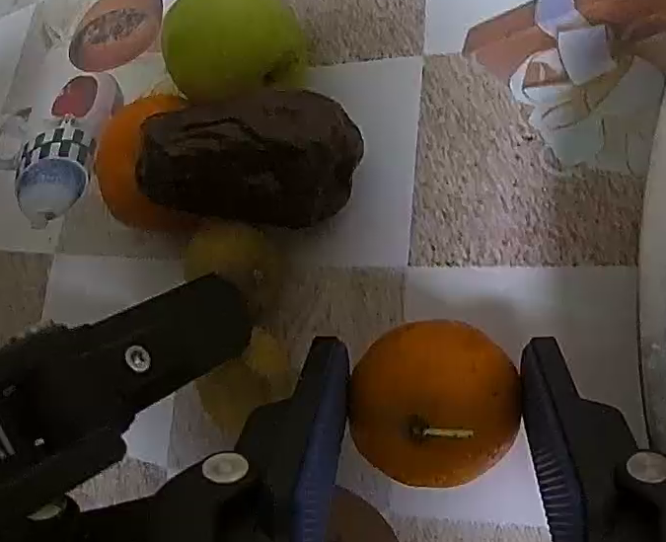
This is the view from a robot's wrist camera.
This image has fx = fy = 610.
- pixel (4, 147) camera range: 9.2 inches.
- depth at pixel (260, 441): 3.5 inches.
- pixel (635, 491)-pixel (15, 322) closer to camera: Pixel (635, 491).
- estimated depth of pixel (659, 250): 3.7 inches.
